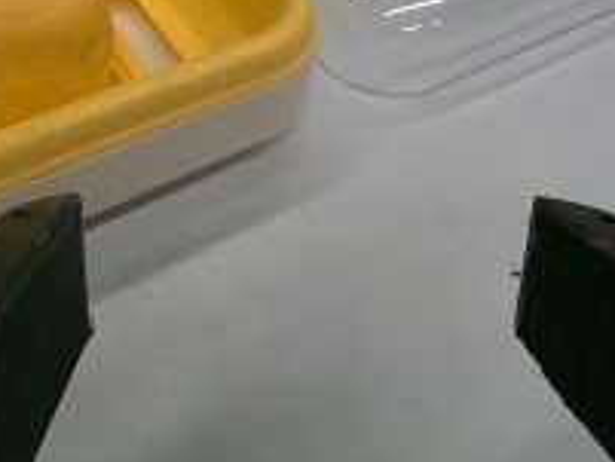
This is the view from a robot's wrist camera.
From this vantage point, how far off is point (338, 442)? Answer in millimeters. 131 millimeters
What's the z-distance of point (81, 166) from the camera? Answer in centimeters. 12.5 centimeters
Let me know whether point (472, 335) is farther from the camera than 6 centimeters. yep
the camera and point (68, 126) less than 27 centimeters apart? yep
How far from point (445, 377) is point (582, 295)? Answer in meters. 0.059 meters
